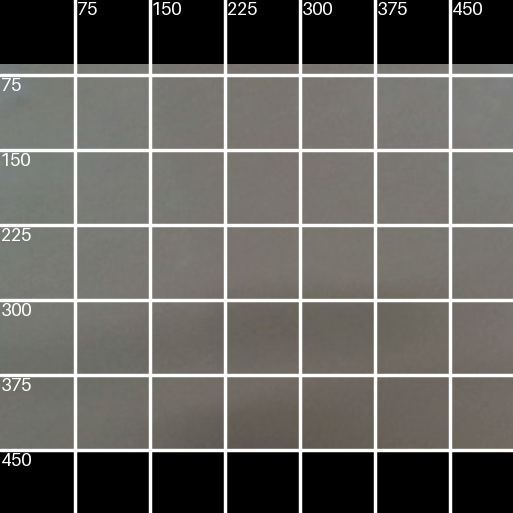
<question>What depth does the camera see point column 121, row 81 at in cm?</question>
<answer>Roughly 43.0 cm</answer>
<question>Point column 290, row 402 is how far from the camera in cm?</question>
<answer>Roughly 42.7 cm</answer>
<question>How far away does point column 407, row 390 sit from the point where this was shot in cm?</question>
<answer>Roughly 41.0 cm</answer>
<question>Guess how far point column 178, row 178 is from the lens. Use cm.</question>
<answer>Roughly 42.8 cm</answer>
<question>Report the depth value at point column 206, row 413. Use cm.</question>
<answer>Roughly 44.0 cm</answer>
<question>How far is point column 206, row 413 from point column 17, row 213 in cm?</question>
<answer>Roughly 16.6 cm</answer>
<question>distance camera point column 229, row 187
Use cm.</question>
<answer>Roughly 42.2 cm</answer>
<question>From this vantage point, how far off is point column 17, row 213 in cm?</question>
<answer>Roughly 45.4 cm</answer>
